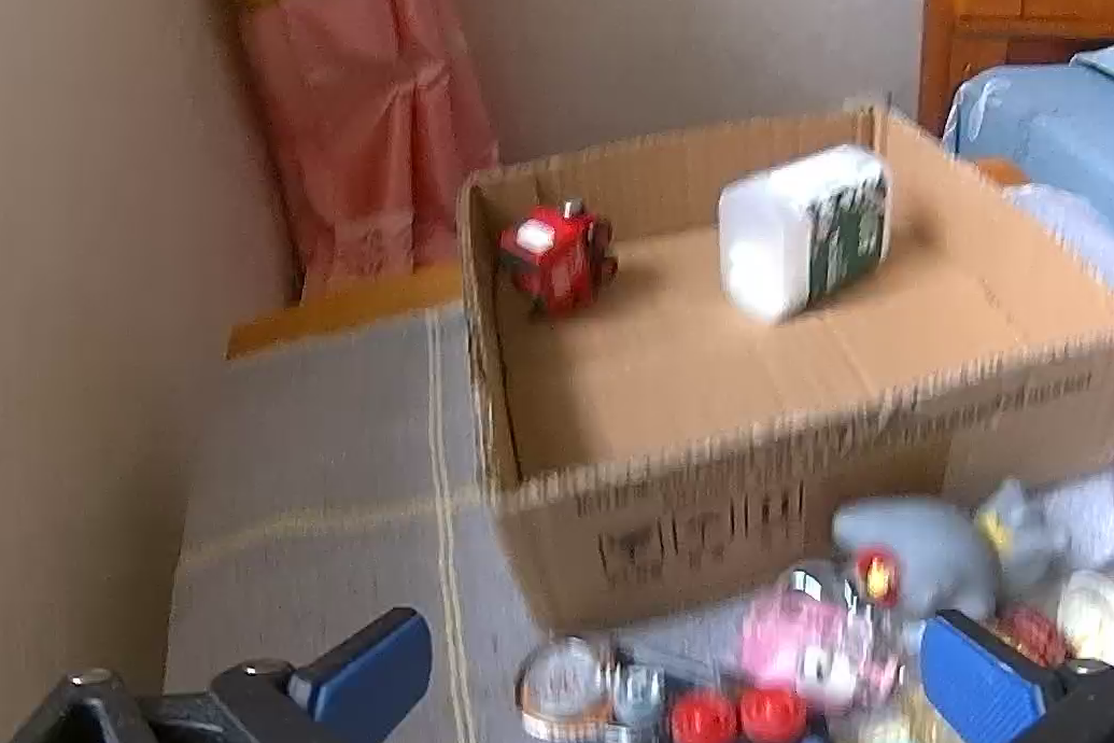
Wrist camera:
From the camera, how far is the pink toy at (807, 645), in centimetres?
24.3
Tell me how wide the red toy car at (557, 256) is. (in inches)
2.1
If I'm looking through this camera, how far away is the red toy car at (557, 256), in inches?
14.5
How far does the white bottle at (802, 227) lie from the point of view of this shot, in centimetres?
35.5
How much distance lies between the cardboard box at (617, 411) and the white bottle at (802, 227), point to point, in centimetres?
11.9
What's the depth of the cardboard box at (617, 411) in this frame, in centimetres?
34.0
